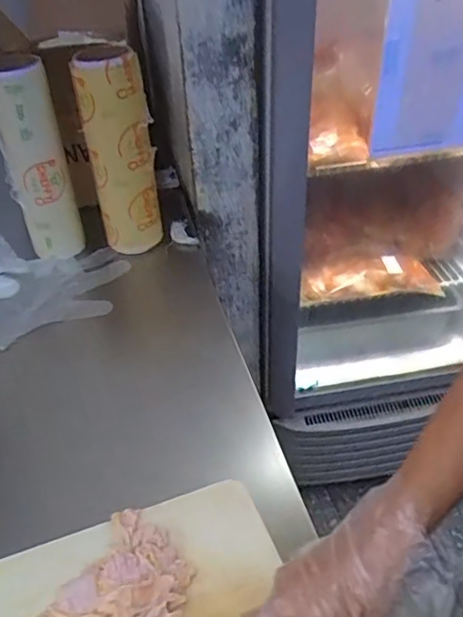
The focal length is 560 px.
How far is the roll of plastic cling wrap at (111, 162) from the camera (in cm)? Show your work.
Endpoints: (99, 45), (141, 253)
True span ≈ 33.7 cm
Span in pixels = √((141 - 99)² + (253 - 45)²) = 212 px
Distance from the camera = focal length × true span / span in pixels = 560 × 33.7 / 212 = 89.0 cm
